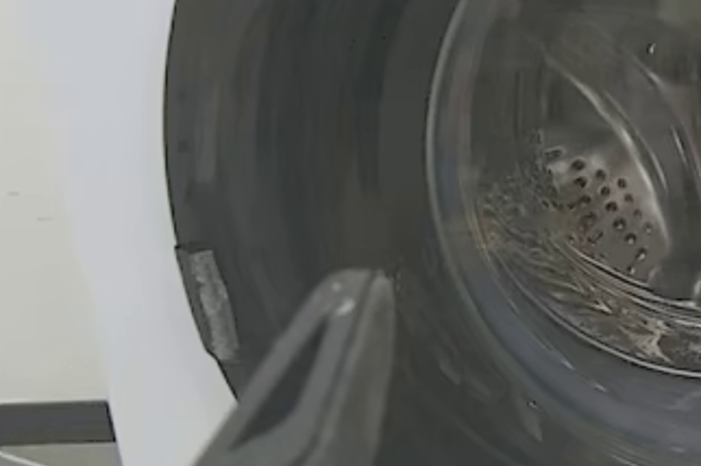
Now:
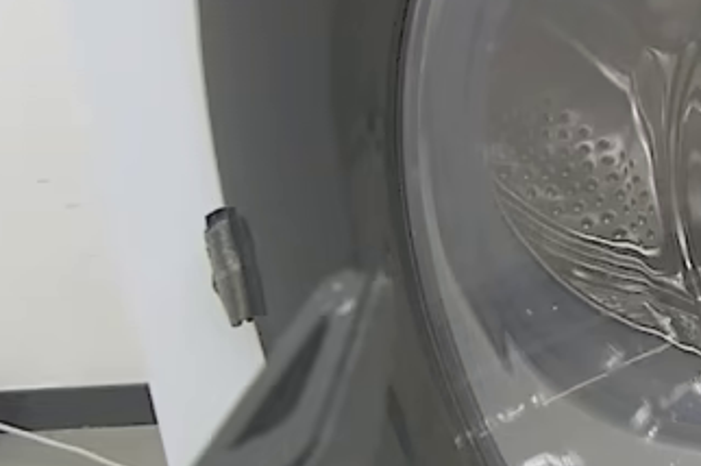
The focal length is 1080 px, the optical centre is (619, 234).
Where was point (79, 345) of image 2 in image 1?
[43, 360]
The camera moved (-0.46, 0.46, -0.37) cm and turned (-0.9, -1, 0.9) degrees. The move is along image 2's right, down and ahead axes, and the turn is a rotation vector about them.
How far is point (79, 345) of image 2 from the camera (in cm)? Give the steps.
Match in image 1: (43, 360)
Lens distortion: small
Without the rotation = (43, 360) rotated by (0.9, 1, -0.9) degrees = (70, 351)
Parallax in x = 70 − 79 = -9 px, too small to triangulate
Estimated depth ≈ 114.0 cm
